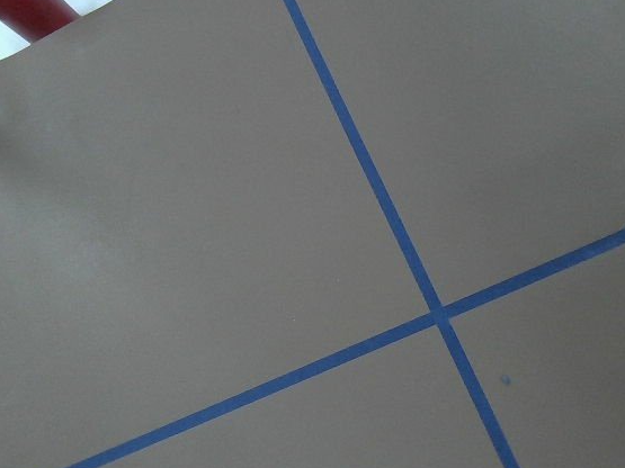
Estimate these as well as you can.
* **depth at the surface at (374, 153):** 17.0 inches.
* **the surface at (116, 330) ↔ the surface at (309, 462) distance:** 7.6 inches.
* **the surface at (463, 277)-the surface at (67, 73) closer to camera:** The surface at (463, 277).
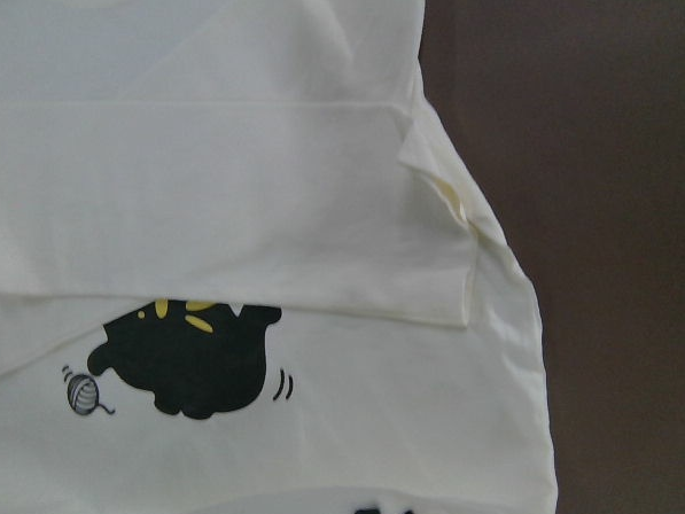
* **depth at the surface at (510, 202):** 11.5 inches.
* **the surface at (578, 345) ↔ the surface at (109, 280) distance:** 12.3 inches.
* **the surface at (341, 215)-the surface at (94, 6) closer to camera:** The surface at (341, 215).
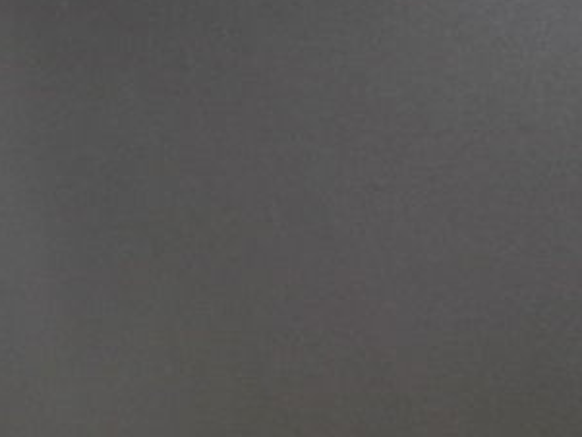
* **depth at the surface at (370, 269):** 10.7 inches.
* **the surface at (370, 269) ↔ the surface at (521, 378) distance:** 2.2 inches.
